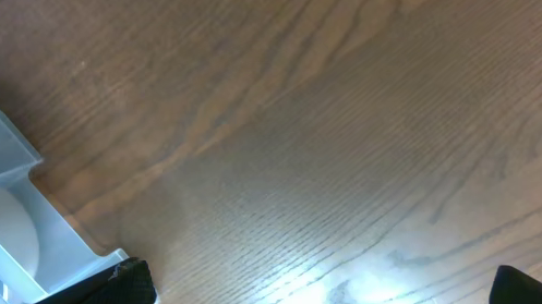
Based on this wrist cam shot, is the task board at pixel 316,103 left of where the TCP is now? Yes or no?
The camera can't see the task board from here.
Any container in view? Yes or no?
Yes
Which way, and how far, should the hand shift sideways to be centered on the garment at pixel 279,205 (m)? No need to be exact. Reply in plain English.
The camera can't see the garment from here.
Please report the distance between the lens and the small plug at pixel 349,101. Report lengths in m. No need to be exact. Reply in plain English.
I can't spot any small plug.
